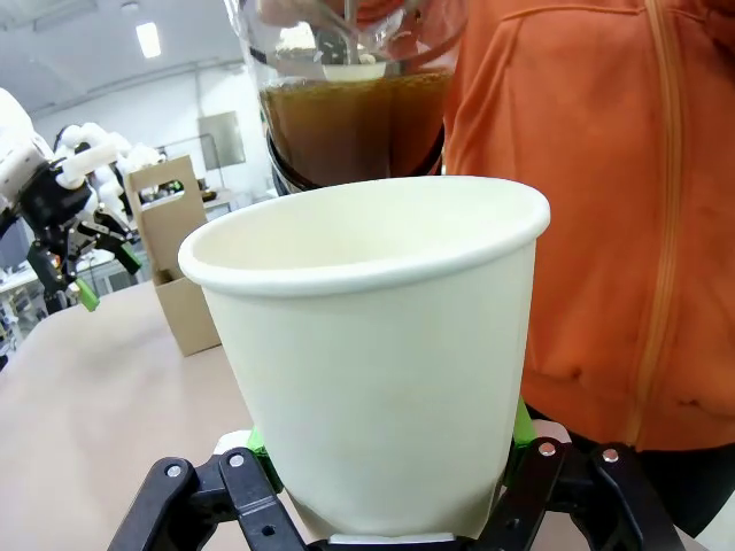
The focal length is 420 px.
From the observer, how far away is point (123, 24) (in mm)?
2883

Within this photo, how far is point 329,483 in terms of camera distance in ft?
0.27

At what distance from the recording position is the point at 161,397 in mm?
380

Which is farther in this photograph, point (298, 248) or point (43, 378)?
point (43, 378)

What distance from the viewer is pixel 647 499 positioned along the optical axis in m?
0.07

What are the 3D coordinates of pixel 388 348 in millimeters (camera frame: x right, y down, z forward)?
(3, 10, 64)

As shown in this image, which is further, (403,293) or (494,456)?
(494,456)

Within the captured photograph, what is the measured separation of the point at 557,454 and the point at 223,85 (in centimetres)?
653.4

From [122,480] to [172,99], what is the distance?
248.64 inches

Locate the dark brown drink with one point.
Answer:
(351, 119)

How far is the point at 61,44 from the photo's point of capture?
104.57 inches

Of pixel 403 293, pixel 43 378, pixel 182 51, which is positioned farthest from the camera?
pixel 182 51

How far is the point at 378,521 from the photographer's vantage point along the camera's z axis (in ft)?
0.28

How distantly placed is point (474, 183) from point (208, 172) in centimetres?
634.8

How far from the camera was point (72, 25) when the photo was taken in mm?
2428

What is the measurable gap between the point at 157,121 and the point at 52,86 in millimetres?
1775

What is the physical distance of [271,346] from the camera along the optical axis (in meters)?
0.07

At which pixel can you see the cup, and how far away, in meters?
[378,355], 0.064 meters

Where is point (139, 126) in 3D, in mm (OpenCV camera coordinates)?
(-3331, -2306, 5146)
